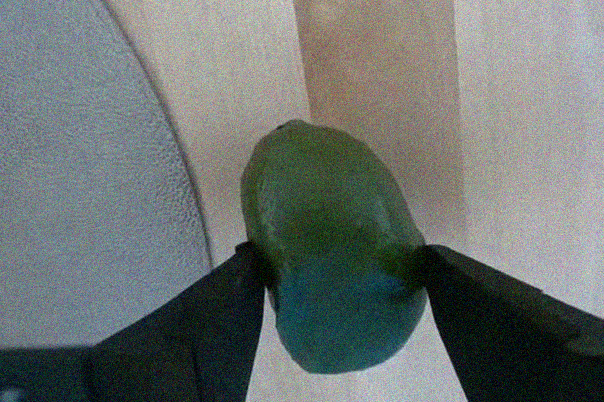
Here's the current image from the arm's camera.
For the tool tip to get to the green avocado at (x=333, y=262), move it 0.2 inches left, 0.3 inches up and 0.5 inches back.
